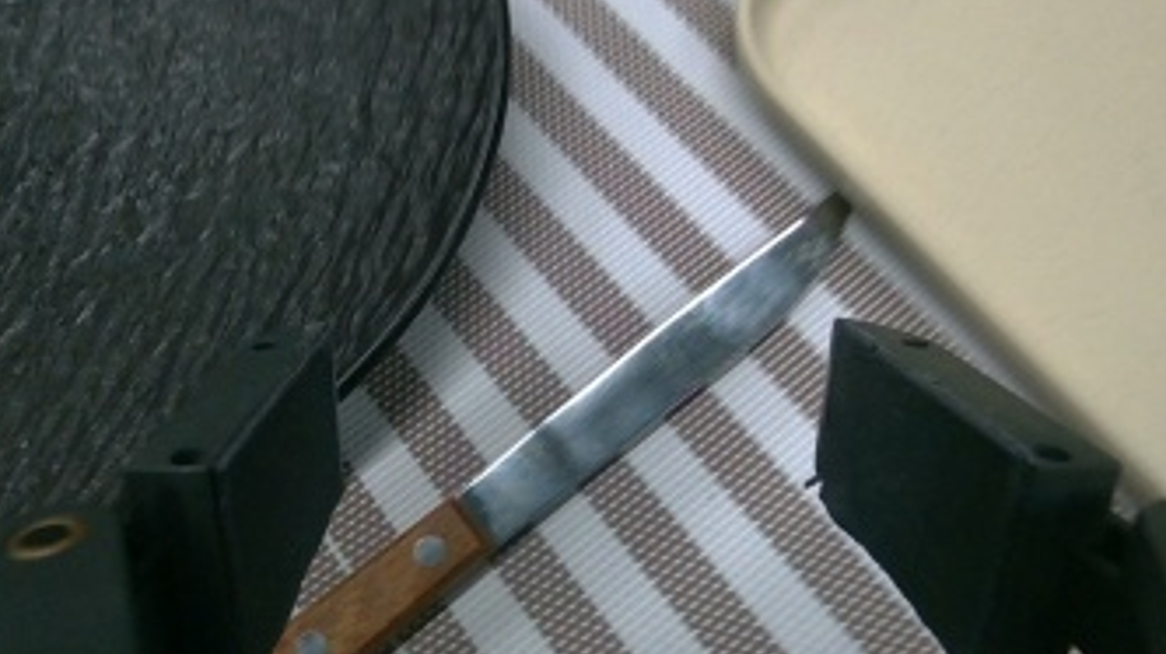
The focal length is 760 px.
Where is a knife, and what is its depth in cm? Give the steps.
Pixel: (691, 330)
Edges: (498, 457), (547, 517)
Span in the image = √((547 - 498)² + (517 - 457)²) = 77 px
Actual span ≈ 1.6 cm
Depth = focal length · actual span / span in the image = 760 · 1.6 / 77 = 15.8 cm
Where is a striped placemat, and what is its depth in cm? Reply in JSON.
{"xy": [621, 194], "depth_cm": 17.9}
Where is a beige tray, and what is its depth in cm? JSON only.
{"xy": [1041, 120], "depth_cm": 17.2}
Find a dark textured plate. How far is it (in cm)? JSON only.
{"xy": [78, 173], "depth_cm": 18.3}
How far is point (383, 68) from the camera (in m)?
0.180
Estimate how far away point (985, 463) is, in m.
0.070
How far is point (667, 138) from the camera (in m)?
0.183
